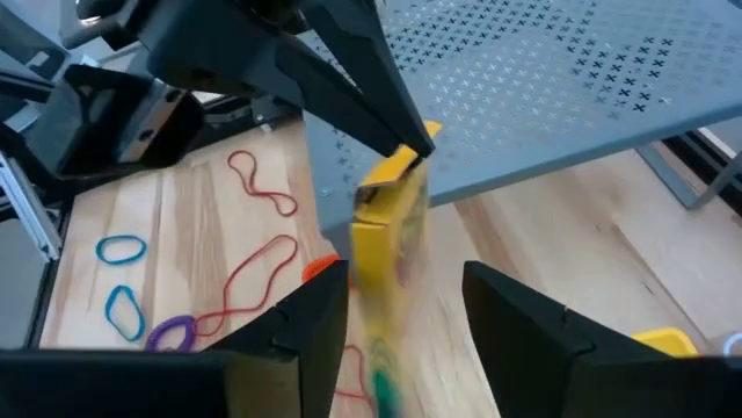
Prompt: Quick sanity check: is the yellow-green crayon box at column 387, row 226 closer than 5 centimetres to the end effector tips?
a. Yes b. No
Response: a

